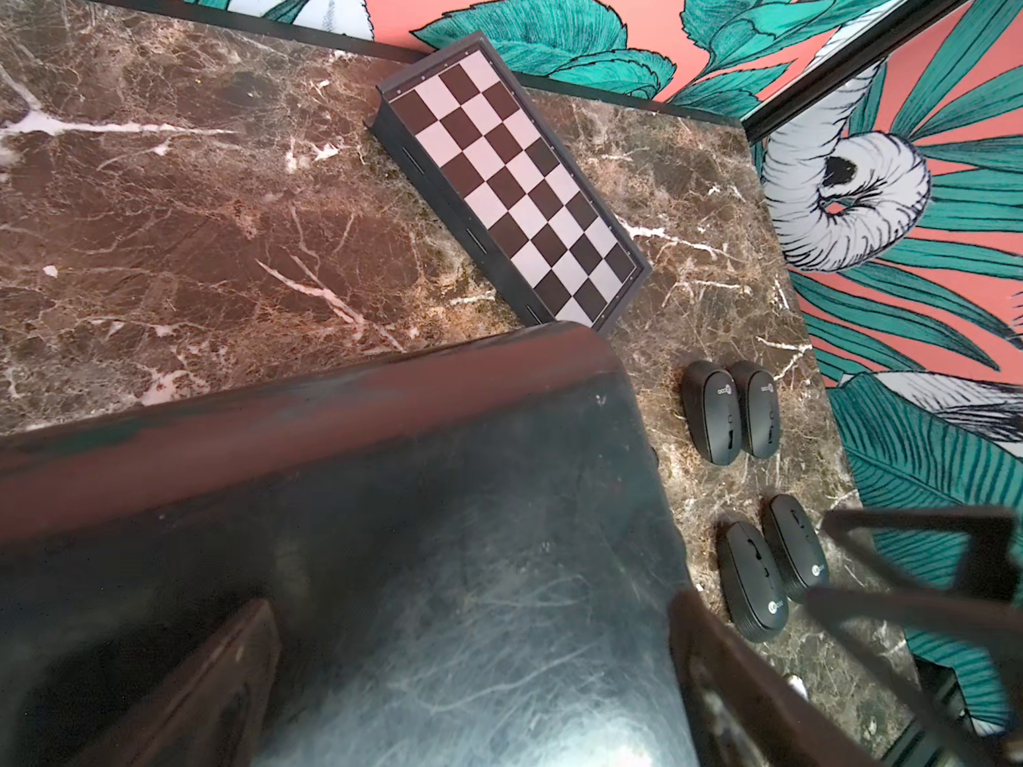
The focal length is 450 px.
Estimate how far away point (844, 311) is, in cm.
61.0
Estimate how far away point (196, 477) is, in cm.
10.5
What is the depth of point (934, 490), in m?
0.55
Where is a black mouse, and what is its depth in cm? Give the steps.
Pixel: (752, 581)
Endpoints: (722, 588), (780, 574)
Apparent size = √((780 - 722)² + (588 - 574)²) = 60 px
Physical size ≈ 5.6 cm
Distance from the camera = focal length · physical size / apparent size = 450 · 5.6 / 60 = 42.0 cm
